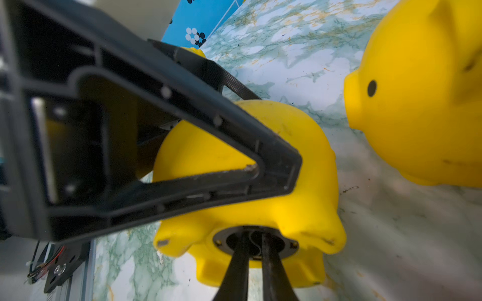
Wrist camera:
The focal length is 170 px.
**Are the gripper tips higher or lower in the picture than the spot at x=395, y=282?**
higher

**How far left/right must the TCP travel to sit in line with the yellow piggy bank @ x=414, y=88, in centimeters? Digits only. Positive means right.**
+6.8

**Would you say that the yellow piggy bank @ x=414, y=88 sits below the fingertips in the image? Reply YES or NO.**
NO

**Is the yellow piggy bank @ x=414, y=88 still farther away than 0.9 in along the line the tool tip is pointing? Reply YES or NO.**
NO

